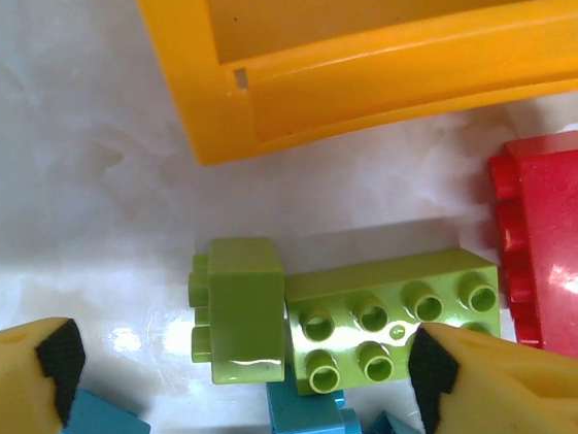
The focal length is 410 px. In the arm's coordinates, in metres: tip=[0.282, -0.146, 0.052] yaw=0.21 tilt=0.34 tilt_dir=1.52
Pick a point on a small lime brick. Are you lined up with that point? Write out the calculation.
Small lime brick: at (243, 308)
Going straight down, the gripper lands at: (241, 321)
Error right in the image ≈ 0.001 m
Error up in the image ≈ 0.004 m
Image right, in the arm's axes = (cos(yaw), sin(yaw)) = (cos(0.21), sin(0.21)) = (0.978, 0.208)
Image up, in the arm's axes = (-sin(yaw), cos(yaw)) = (-0.208, 0.978)
Move = error right × image right + error up × image up = 0.001 × (0.978, 0.208) + 0.004 × (-0.208, 0.978) = (0.000, 0.004) m
Goal = tip + move = (0.282, -0.146) + (0.000, 0.004) = (0.282, -0.142) m
Distance to move = √(0.000² + 0.004²) = 0.004 m
Lined up (within 0.02 m)? 0.004 < 0.02, so yes
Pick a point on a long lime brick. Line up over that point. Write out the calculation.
Long lime brick: at (393, 319)
Going straight down, the gripper lands at: (241, 321)
Error right in the image ≈ 0.047 m
Error up in the image ≈ -0.006 m
Image right, in the arm's axes = (cos(yaw), sin(yaw)) = (cos(0.21), sin(0.21)) = (0.978, 0.208)
Image up, in the arm's axes = (-sin(yaw), cos(yaw)) = (-0.208, 0.978)
Move = error right × image right + error up × image up = 0.047 × (0.978, 0.208) + (-0.006) × (-0.208, 0.978) = (0.047, 0.004) m
Goal = tip + move = (0.282, -0.146) + (0.047, 0.004) = (0.329, -0.142) m
Distance to move = √(0.047² + 0.004²) = 0.047 m
Lined up before the move (within 0.02 m)? 0.047 ≥ 0.02, so no
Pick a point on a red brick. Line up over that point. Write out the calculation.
Red brick: at (537, 241)
Going straight down, the gripper lands at: (241, 321)
Error right in the image ≈ 0.082 m
Error up in the image ≈ 0.019 m
Image right, in the arm's axes = (cos(yaw), sin(yaw)) = (cos(0.21), sin(0.21)) = (0.978, 0.208)
Image up, in the arm's axes = (-sin(yaw), cos(yaw)) = (-0.208, 0.978)
Move = error right × image right + error up × image up = 0.082 × (0.978, 0.208) + 0.019 × (-0.208, 0.978) = (0.076, 0.036) m
Goal = tip + move = (0.282, -0.146) + (0.076, 0.036) = (0.358, -0.110) m
Distance to move = √(0.076² + 0.036²) = 0.084 m
Lined up before the move (within 0.02 m)? 0.084 ≥ 0.02, so no
